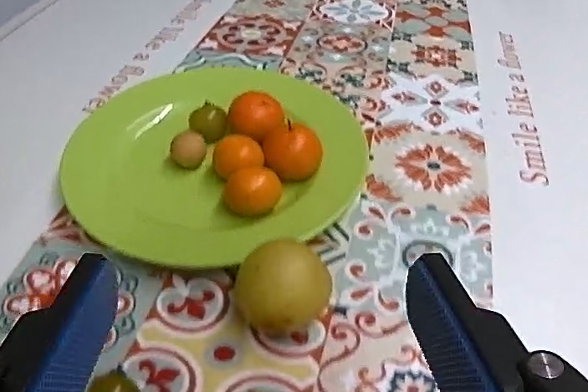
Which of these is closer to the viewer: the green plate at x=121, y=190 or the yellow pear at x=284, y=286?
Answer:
It's the yellow pear.
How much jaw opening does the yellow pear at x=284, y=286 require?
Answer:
Something like 5.0 centimetres.
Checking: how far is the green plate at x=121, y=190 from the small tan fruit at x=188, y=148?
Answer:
Around 5.6 centimetres, point to point.
